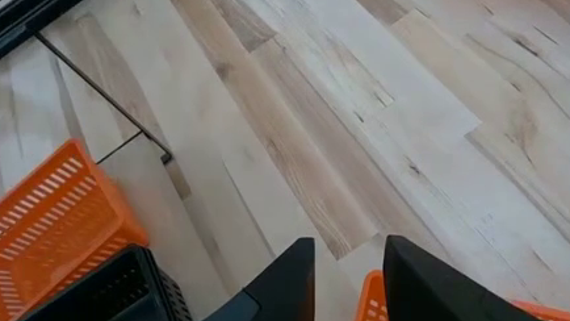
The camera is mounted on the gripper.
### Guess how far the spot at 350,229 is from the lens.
373 millimetres.

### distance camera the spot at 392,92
420 millimetres.

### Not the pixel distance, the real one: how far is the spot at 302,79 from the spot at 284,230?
168 millimetres.

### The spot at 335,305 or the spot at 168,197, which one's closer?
The spot at 335,305.

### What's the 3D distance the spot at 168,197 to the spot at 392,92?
237 millimetres.

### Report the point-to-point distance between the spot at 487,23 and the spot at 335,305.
308 millimetres.

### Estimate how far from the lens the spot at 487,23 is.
416 millimetres.

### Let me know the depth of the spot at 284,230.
394 millimetres.

